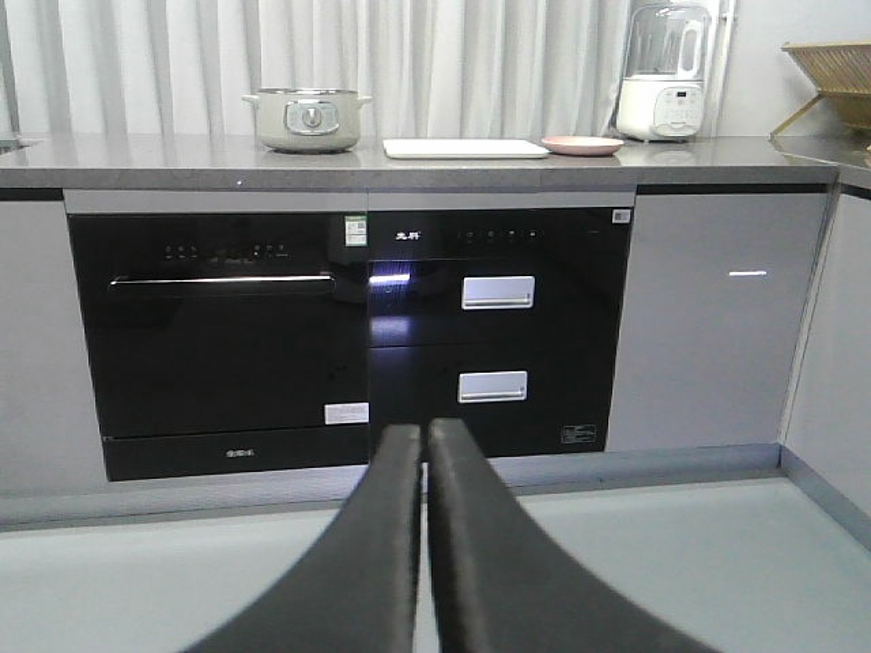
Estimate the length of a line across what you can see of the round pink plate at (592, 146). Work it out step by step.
Physical size ≈ 17.9 cm
Endpoints: (543, 146), (621, 146)
Size in pixels = 621 − 543 = 78 px
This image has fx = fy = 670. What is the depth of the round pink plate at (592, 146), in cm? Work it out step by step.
Distance = focal length × physical size ÷ size in pixels = 670 × 17.9 ÷ 78 = 153.8 cm
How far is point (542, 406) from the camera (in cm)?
163.2
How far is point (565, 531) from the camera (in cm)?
157.0
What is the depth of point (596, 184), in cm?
145.2
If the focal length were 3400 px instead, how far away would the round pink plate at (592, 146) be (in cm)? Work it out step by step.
Distance = focal length × physical size ÷ size in pixels = 3400 × 17.9 ÷ 78 = 780.3 cm
